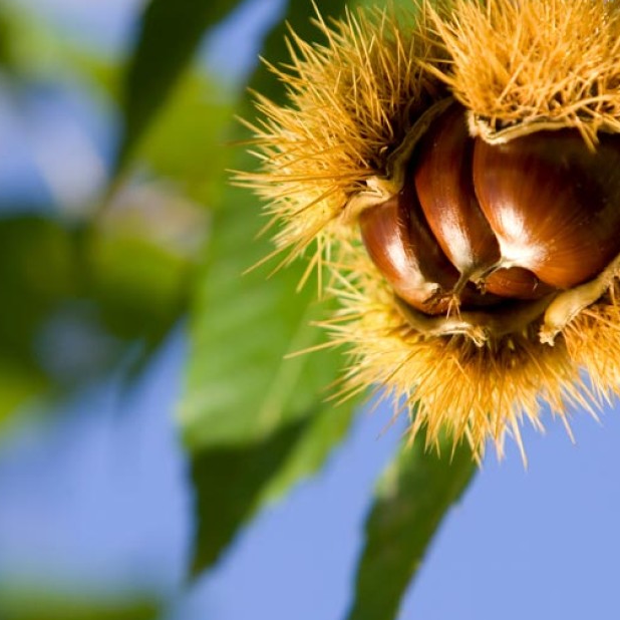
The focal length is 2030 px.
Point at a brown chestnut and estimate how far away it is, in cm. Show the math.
Pixel: (454, 196)
Edge pixels: (436, 117), (473, 278)
Span in pixels = √((473 − 436)² + (278 − 117)²) = 165 px
Real span ≈ 2.6 cm
Distance = focal length × real span / span in pixels = 2030 × 2.6 / 165 = 32.0 cm
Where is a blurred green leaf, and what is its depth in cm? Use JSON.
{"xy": [256, 339], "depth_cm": 37.2}
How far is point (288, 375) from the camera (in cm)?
37.2
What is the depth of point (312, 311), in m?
0.37
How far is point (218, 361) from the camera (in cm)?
37.2
